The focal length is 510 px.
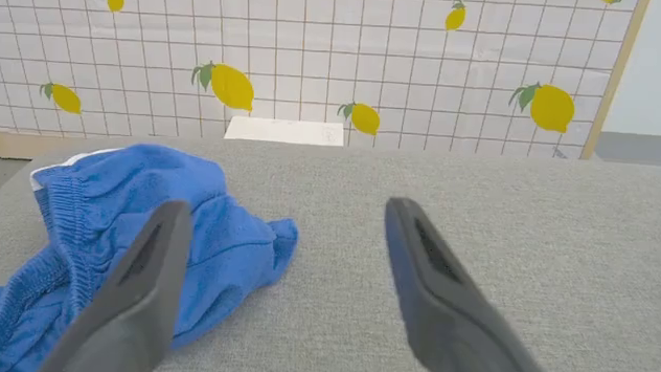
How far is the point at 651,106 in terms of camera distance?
3.802 feet

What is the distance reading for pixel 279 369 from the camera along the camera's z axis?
26.0 centimetres

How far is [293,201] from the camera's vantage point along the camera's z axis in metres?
0.39

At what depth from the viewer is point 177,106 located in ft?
3.19

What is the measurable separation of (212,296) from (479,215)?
0.713 ft

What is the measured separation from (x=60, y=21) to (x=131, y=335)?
0.98 metres

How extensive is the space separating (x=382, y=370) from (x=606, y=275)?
0.547 feet

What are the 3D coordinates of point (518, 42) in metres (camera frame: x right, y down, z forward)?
(0.313, -0.244, 0.907)

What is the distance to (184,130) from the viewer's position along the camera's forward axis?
1.00m

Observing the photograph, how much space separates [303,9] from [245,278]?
0.71 m

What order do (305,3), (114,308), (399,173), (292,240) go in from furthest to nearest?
1. (305,3)
2. (399,173)
3. (292,240)
4. (114,308)

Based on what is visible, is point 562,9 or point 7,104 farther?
point 7,104

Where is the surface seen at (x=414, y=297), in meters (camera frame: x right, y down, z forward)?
(0.016, 0.022, 0.103)

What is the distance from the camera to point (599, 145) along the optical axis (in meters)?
1.21

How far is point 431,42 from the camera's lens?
90.9 centimetres

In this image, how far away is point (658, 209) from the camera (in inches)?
16.27

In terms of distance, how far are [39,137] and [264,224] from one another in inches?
37.15

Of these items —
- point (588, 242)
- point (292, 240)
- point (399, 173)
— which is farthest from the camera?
point (399, 173)

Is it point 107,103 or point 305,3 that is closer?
point 305,3

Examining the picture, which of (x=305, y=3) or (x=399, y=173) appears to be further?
(x=305, y=3)

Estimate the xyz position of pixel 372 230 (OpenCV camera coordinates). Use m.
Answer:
(0.028, 0.030, 0.360)

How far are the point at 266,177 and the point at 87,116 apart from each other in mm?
734

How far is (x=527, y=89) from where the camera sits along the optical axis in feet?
3.12
